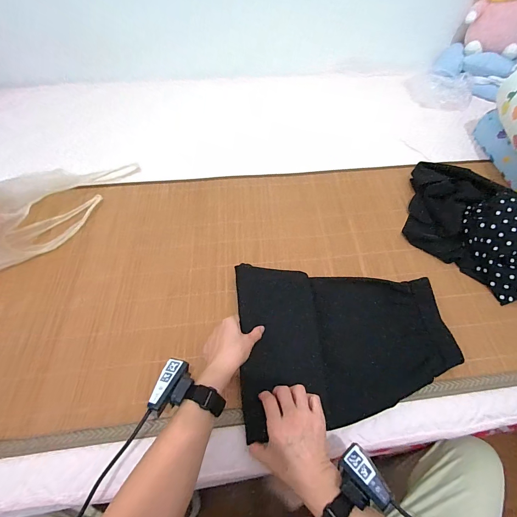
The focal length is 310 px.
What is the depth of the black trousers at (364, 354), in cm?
56.1
